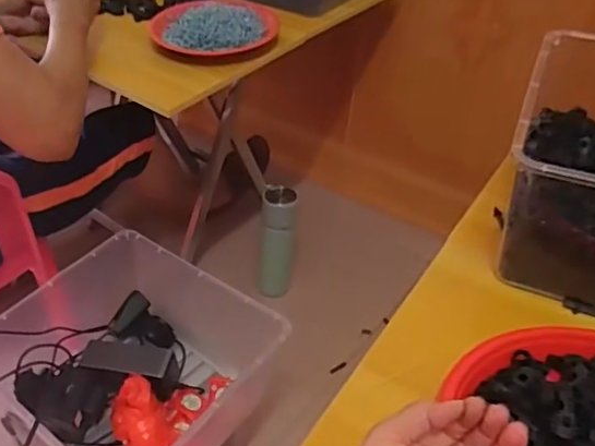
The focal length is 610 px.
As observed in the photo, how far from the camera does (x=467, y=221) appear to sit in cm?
71.9

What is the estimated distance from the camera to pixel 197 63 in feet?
2.893

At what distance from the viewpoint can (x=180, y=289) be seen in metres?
0.872

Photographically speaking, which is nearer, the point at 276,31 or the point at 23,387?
the point at 23,387

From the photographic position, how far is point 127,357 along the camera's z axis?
35.60 inches

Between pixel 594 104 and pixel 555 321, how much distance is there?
749mm

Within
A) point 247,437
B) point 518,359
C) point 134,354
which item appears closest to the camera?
point 518,359

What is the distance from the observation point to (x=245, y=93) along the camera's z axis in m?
1.395

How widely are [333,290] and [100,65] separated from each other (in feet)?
2.261

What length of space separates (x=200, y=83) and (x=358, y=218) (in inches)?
22.66

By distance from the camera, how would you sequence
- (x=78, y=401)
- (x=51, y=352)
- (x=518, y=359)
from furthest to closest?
(x=51, y=352) > (x=78, y=401) > (x=518, y=359)

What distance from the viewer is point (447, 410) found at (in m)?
0.420

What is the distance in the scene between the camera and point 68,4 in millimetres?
819

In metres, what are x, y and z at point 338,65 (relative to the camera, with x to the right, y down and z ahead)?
(0.083, -0.346, 1.392)

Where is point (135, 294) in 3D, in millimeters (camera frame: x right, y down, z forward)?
(-245, 109, 899)

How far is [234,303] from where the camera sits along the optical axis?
80.4 cm

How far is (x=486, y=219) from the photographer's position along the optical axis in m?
0.711

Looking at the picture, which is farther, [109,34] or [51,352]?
[109,34]

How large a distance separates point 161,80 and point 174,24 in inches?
5.01

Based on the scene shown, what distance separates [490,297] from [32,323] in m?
0.666

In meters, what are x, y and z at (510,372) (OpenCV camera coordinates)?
(0.164, 0.119, 0.531)

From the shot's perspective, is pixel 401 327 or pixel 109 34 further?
pixel 109 34

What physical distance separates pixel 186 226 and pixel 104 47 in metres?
0.493
